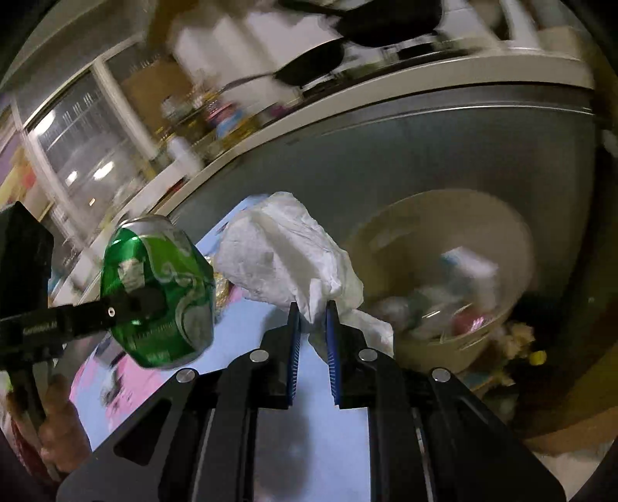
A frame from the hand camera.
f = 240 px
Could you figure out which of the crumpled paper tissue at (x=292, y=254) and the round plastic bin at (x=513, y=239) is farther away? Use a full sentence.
Depth comparison of the crumpled paper tissue at (x=292, y=254) and the round plastic bin at (x=513, y=239): the farther is the round plastic bin.
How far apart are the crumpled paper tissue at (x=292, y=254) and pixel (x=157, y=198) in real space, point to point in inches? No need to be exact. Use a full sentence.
The real-world distance between the crumpled paper tissue at (x=292, y=254) and pixel (x=157, y=198) is approximately 53 inches.
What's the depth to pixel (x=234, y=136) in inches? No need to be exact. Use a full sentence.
The depth of pixel (x=234, y=136) is 42 inches.
